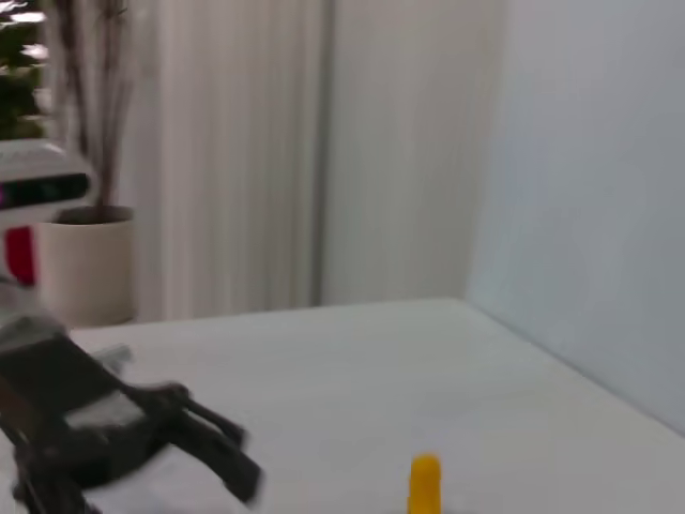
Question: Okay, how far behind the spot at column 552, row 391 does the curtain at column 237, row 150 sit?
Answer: 1.185 m

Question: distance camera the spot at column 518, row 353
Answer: 0.639 m

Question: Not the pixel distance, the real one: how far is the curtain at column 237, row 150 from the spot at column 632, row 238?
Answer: 1.354 m

